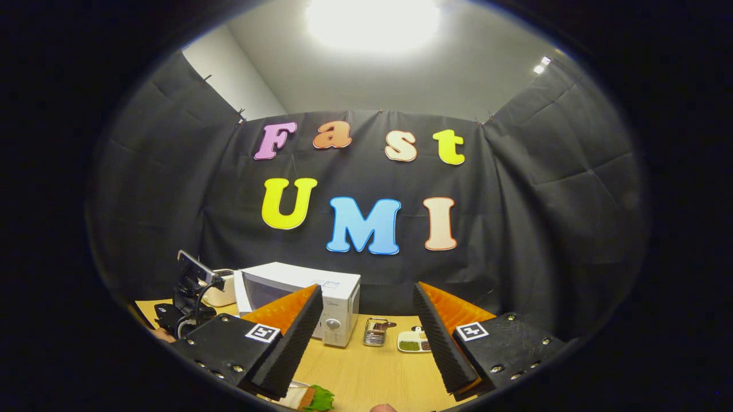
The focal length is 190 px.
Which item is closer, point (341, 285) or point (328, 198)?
point (341, 285)

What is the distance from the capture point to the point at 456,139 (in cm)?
100.3

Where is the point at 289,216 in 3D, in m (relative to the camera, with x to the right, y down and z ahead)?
(-0.418, 0.041, 0.903)

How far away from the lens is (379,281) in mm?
814

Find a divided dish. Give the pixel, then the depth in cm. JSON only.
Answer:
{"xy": [413, 342], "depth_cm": 45.2}

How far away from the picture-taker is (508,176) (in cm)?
77.4

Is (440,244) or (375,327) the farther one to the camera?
(440,244)

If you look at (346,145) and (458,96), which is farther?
(458,96)

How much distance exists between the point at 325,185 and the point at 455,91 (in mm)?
2227

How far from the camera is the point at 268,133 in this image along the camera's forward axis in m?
1.049

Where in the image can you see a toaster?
(220,294)

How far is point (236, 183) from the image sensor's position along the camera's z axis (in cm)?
93.3

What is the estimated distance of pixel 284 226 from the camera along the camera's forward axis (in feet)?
2.915

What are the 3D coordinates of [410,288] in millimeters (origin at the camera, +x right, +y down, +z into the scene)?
(204, 429, 793)

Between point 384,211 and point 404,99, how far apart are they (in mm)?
2098

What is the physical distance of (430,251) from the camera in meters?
0.841

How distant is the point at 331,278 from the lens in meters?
0.639

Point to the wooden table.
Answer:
[366,372]

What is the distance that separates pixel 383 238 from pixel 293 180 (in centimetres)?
60.8

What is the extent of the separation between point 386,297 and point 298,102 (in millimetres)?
2938
